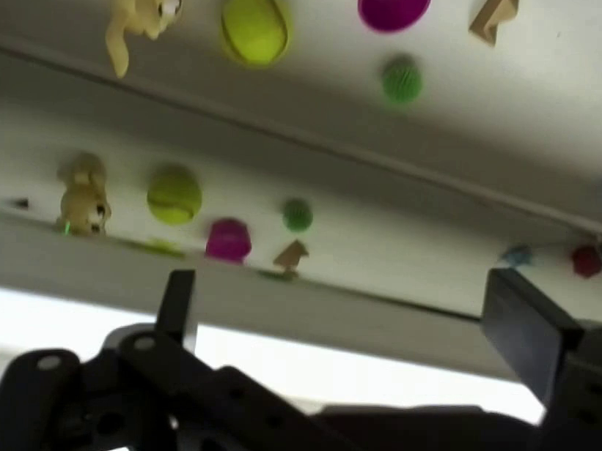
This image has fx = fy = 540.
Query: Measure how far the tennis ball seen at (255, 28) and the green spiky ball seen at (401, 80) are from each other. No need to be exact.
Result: ~17 cm.
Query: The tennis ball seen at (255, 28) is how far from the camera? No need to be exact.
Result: ~43 cm.
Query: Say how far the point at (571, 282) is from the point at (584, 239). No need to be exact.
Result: ~10 cm.
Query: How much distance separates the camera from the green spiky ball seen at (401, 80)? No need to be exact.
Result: ~53 cm.
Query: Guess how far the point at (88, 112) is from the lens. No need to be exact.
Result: ~54 cm.
